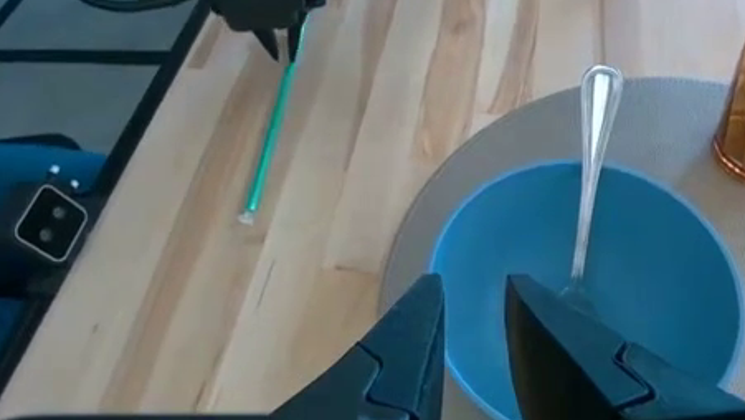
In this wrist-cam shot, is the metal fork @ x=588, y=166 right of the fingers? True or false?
true
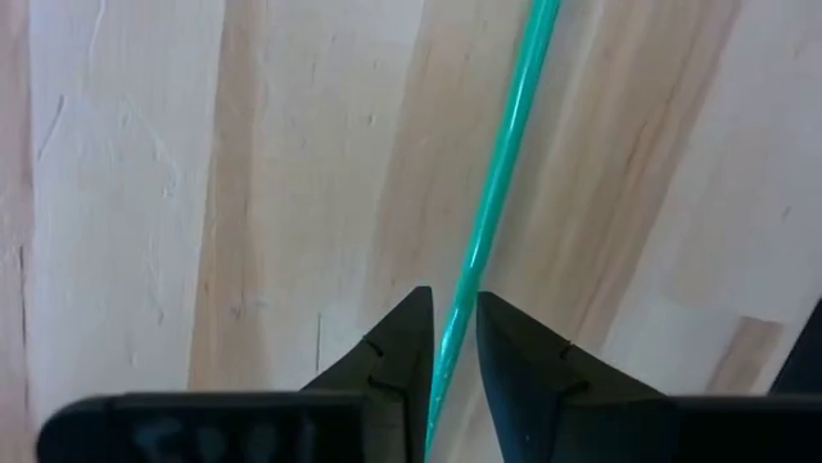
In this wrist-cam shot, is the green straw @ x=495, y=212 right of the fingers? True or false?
true
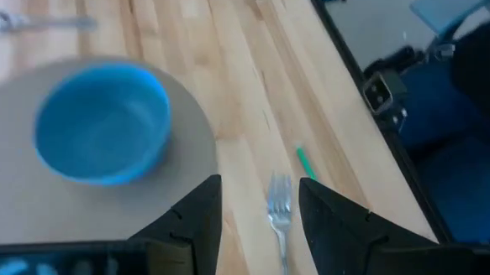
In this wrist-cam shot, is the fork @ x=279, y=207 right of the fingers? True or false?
true
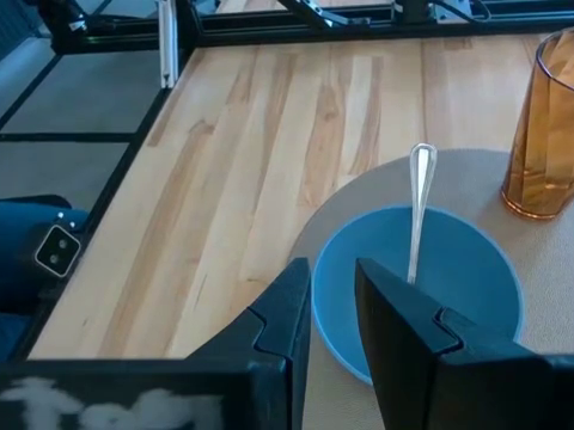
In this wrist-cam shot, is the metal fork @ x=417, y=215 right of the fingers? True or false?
true
